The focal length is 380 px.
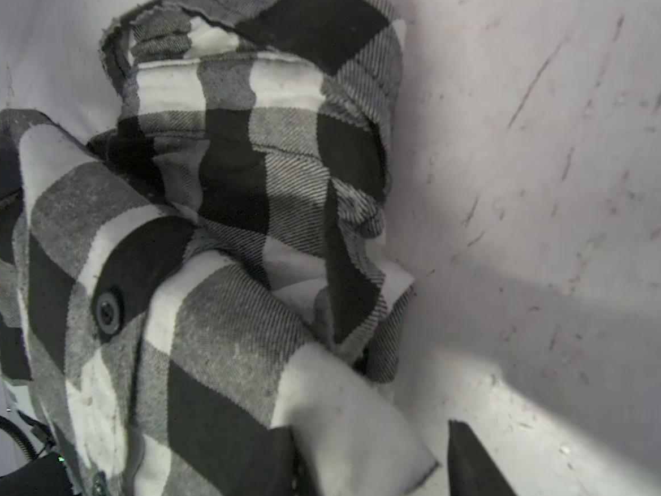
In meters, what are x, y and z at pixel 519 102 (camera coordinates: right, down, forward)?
(0.048, -0.034, 0.090)

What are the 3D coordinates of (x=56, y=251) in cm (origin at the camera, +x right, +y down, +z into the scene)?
(-9.8, 0.1, 14.9)

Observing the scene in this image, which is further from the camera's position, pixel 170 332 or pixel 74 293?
pixel 74 293

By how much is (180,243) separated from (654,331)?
13.0 centimetres

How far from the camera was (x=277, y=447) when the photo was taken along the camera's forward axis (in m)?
0.087

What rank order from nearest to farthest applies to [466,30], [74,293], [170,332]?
[466,30] < [170,332] < [74,293]

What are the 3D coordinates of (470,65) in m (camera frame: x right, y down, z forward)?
(0.037, -0.045, 0.096)

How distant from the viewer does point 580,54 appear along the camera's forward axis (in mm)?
80

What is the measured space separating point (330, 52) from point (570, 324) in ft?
0.287

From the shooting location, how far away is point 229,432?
0.349 ft

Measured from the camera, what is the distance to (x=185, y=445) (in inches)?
4.61

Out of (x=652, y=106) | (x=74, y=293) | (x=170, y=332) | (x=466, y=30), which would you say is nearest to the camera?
(x=652, y=106)

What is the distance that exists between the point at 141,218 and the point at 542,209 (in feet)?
0.404

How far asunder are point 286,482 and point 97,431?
3.83 inches

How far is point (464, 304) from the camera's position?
11.1cm

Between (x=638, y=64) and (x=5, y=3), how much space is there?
43.4cm

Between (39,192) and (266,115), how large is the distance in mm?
95

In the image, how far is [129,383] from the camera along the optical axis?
0.409 feet

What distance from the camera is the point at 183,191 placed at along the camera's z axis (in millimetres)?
167

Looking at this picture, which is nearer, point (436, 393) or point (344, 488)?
point (344, 488)

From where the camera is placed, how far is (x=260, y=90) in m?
0.122

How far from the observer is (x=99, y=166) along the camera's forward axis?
0.155 meters

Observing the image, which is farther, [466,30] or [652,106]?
[466,30]
